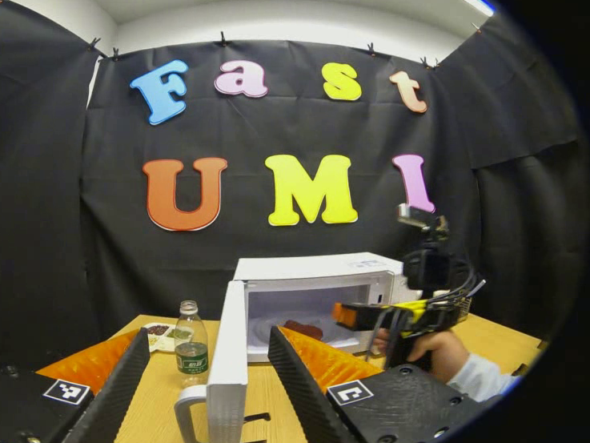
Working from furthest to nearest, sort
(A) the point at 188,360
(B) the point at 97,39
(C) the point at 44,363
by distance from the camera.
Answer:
(B) the point at 97,39, (C) the point at 44,363, (A) the point at 188,360

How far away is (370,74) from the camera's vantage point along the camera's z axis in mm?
1052

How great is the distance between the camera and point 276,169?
36.49 inches

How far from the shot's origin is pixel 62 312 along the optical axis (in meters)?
0.523

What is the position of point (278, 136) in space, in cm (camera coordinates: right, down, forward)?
(-4.7, -36.9, 94.1)

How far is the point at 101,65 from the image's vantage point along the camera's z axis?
0.716 m

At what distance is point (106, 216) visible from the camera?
70.3cm

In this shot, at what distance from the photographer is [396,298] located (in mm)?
484

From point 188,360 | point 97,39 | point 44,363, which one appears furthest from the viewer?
point 97,39

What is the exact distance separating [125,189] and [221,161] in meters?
0.371

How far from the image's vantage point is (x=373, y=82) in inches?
41.31

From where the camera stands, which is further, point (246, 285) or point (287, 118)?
point (287, 118)

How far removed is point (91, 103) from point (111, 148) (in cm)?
28.3

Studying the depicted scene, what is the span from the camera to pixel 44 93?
43.7 cm

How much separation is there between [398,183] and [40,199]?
4.258ft

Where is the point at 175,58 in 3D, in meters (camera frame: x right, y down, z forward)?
(-0.475, -0.869, 0.859)

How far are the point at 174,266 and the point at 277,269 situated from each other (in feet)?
1.424

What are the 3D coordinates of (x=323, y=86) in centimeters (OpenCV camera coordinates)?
(17.0, -66.1, 99.4)

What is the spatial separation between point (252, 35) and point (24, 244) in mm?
1428

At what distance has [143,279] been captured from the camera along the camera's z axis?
29.60 inches

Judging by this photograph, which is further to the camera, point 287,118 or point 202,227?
point 287,118

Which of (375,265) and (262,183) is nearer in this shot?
(375,265)

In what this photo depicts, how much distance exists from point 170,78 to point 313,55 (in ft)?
2.263
